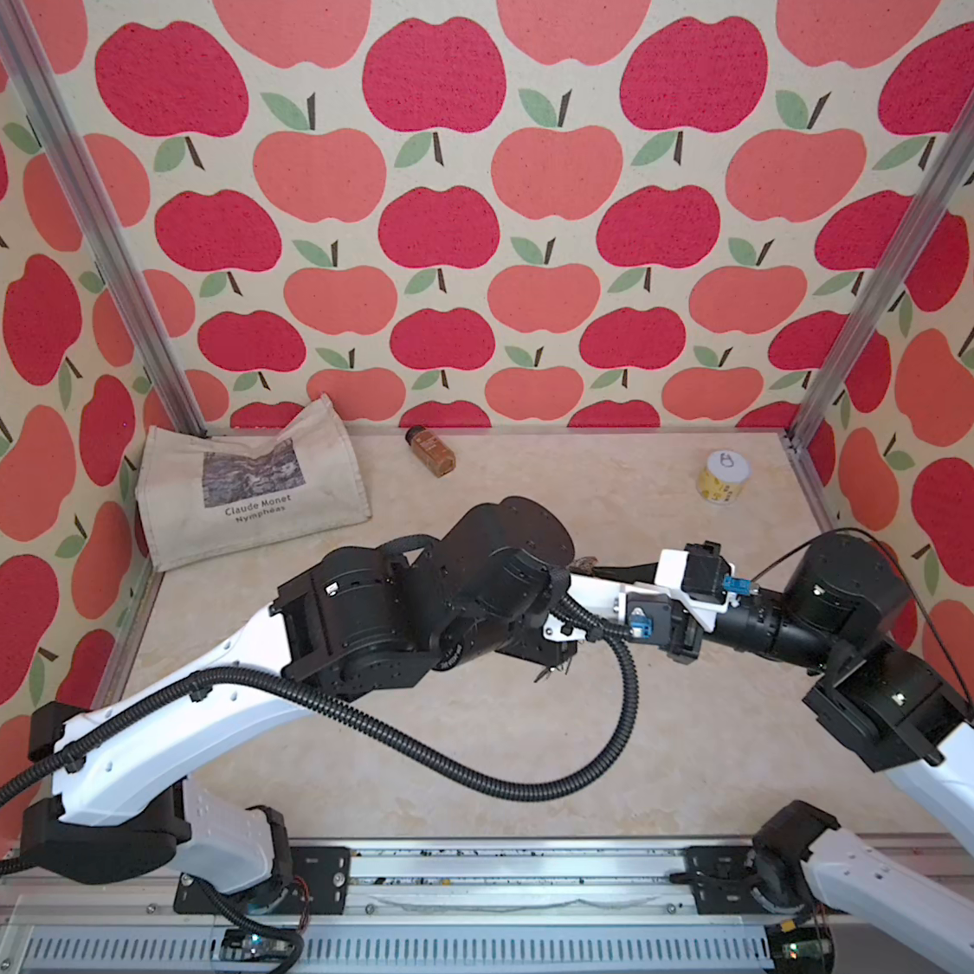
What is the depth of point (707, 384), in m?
1.203
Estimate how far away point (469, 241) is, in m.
1.000
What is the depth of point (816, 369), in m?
1.162
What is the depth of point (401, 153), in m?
0.905
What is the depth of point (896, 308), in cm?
100.6
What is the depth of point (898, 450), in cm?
99.9
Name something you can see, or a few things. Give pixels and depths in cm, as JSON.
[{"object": "small amber bottle", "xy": [429, 448], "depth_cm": 116.0}]
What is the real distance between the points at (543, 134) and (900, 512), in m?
0.784
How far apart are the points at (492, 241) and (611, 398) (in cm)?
39.6
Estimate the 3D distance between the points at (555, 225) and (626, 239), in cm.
11.7
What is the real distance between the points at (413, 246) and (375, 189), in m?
0.102
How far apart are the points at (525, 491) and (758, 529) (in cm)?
40.5
